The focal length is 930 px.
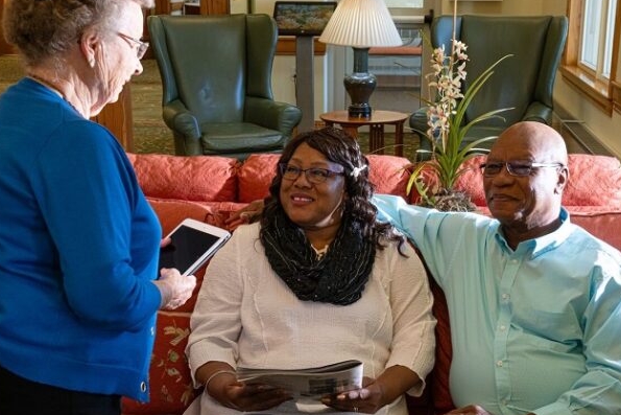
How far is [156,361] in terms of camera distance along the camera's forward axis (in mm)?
2335

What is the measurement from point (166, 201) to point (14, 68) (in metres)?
11.5

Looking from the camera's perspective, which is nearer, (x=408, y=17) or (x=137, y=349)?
(x=137, y=349)

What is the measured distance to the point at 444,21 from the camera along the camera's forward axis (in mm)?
6015

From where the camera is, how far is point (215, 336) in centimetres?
221

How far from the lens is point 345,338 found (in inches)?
85.7

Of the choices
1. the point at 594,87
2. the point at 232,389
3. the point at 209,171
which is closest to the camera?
the point at 232,389

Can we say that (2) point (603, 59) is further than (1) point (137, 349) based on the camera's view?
Yes

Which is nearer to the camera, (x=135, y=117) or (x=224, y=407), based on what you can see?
(x=224, y=407)

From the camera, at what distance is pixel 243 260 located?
2.28m

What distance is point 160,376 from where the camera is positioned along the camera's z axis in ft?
7.63

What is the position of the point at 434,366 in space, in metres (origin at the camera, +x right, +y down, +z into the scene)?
(0.31, 0.40, 2.33)

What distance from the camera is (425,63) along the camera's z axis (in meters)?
8.12

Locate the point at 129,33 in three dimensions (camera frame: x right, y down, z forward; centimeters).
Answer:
(-30, -29, 157)

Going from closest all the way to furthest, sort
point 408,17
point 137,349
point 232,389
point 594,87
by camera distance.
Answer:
point 137,349, point 232,389, point 594,87, point 408,17

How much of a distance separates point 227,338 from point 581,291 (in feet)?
2.74

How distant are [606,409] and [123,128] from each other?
4.20 metres

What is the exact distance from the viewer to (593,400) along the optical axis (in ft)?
6.46

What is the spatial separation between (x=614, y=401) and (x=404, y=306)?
0.54 metres

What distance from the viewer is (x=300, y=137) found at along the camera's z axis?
7.70ft

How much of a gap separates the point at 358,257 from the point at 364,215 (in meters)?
0.12

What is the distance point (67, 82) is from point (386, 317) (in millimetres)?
1006

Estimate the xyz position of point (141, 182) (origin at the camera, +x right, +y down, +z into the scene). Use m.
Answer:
(-0.53, -0.08, 2.95)
